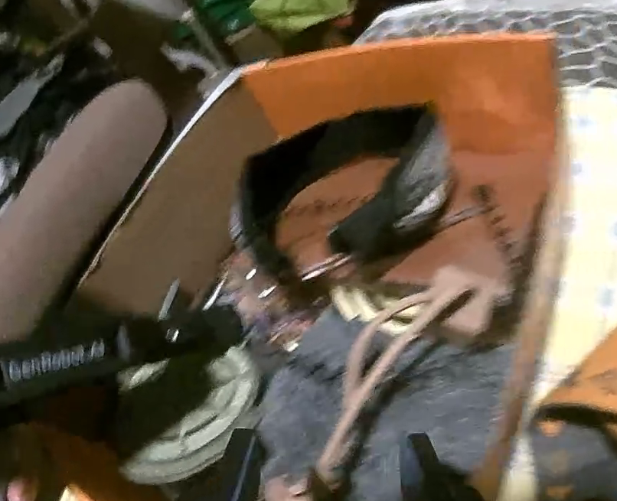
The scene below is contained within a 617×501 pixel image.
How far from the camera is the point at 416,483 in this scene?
9.2 cm

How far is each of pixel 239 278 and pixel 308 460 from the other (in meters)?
0.147

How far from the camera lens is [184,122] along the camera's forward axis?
2.986ft

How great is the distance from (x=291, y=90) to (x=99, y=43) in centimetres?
64.0

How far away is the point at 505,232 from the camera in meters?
0.205

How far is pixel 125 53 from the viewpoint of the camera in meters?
0.792

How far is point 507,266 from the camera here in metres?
0.191

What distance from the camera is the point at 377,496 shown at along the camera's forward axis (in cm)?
14.5

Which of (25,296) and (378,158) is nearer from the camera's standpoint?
(378,158)

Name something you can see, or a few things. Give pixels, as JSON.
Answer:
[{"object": "grey fuzzy cloth", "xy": [384, 396]}]

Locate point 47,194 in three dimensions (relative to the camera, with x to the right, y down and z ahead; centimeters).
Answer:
(-43.8, -10.7, 70.9)

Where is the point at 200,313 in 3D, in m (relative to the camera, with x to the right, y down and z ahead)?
(-0.047, 0.026, 0.200)

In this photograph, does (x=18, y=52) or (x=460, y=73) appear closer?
(x=460, y=73)

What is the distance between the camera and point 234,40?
4.752 ft

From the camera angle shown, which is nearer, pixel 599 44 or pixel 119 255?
pixel 119 255

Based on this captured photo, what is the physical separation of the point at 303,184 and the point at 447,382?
199 millimetres

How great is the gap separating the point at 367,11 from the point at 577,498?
4.077 feet

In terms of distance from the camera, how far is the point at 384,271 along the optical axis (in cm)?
22.5
